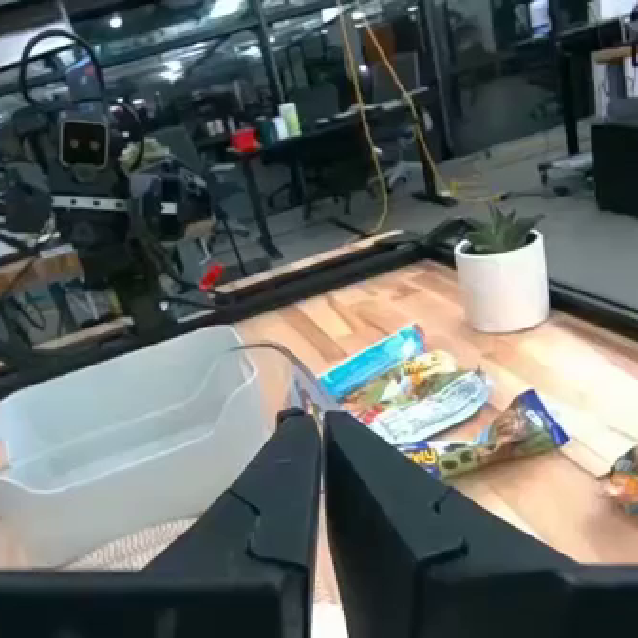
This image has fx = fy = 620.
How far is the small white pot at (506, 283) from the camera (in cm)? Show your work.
True size ~ 6.9 cm
Opposite edges: (462, 289), (545, 277)
Size in the image = sqrt((545 - 462)**2 + (289 - 277)**2) = 84 px
Depth = focal length * true size / size in the image = 620 * 6.9 / 84 = 50.9 cm
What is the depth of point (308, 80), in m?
4.564
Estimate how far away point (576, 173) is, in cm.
410.1
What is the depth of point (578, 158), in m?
4.160
